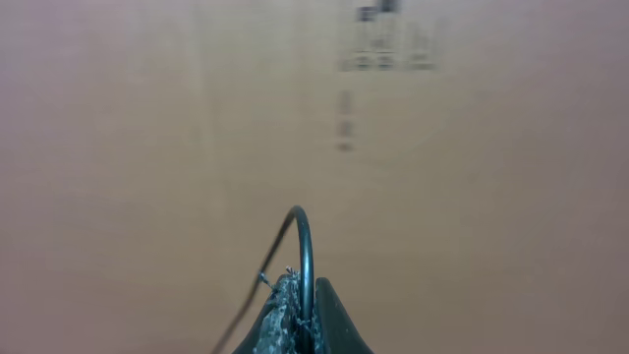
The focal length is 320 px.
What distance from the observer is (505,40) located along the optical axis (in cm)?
33.2

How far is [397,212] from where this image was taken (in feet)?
1.429

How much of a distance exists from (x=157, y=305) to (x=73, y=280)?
168mm

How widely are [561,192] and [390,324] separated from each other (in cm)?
31.3

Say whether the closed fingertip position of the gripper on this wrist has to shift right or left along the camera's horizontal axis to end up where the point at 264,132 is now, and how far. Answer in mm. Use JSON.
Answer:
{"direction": "left", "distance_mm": 61}

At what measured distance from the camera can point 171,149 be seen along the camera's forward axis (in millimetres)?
448

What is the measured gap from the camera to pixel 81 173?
19.23 inches

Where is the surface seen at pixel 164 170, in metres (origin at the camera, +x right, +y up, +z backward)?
(-0.215, 0.007, -0.464)

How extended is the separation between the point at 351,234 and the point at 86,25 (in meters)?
0.439

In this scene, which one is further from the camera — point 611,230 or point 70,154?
point 70,154

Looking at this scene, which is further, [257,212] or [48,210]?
[48,210]

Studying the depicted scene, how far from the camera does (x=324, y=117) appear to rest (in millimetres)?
397

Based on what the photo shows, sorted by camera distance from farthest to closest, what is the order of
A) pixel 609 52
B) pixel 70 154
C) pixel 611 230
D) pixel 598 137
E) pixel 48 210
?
pixel 48 210, pixel 70 154, pixel 611 230, pixel 598 137, pixel 609 52

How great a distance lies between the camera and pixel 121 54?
40.3cm

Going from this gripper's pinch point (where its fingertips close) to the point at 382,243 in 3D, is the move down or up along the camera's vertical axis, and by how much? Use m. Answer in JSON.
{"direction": "down", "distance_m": 0.063}

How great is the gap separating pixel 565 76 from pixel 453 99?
0.369ft

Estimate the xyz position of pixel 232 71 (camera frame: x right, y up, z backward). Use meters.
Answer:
(-0.098, 0.128, -0.391)

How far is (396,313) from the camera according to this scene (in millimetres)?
507

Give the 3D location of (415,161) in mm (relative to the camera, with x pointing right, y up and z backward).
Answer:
(130, 17, -402)

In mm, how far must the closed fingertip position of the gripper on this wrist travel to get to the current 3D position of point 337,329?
33

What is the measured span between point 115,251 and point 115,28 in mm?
362

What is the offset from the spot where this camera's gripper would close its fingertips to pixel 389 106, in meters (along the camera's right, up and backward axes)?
(0.093, 0.116, -0.284)

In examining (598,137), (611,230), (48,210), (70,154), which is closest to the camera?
(598,137)

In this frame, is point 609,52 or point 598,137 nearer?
point 609,52

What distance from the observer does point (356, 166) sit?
0.417 metres

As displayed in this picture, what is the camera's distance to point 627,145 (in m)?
0.353

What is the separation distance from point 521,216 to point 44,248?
2.525 ft
